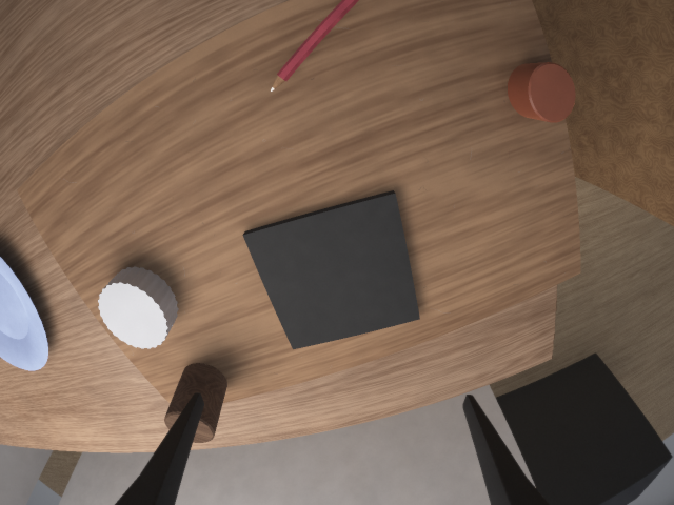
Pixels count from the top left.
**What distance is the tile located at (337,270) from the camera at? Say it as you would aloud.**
Twenty-two centimetres.

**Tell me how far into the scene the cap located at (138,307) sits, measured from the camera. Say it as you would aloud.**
Twenty-one centimetres.

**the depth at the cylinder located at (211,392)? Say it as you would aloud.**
Twenty-four centimetres.

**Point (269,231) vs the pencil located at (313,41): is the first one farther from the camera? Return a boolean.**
True

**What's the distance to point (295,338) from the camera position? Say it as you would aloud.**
Twenty-five centimetres.

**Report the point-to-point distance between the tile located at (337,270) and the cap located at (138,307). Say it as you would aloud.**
Fourteen centimetres.

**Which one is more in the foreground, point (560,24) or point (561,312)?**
Point (560,24).

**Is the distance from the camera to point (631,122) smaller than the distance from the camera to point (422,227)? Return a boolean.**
False

